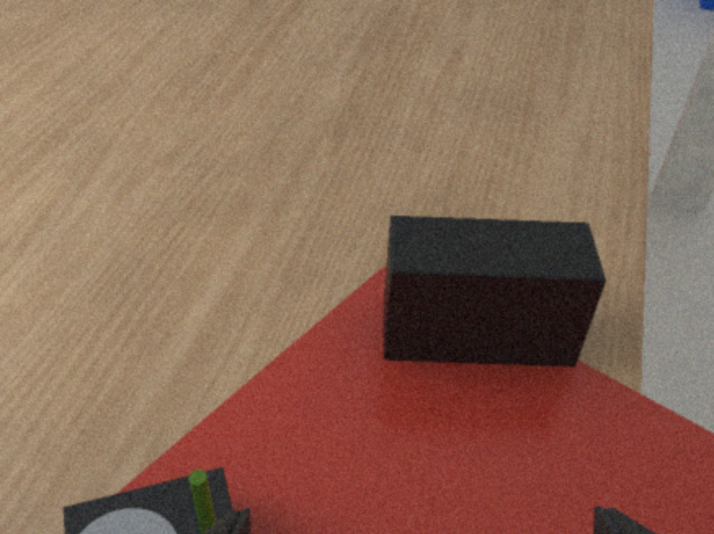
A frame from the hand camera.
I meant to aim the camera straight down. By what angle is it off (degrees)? 48 degrees
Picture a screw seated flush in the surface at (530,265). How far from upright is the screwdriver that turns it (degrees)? 0 degrees
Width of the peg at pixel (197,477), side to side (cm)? 0.5 cm
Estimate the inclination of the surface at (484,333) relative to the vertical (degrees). 0 degrees
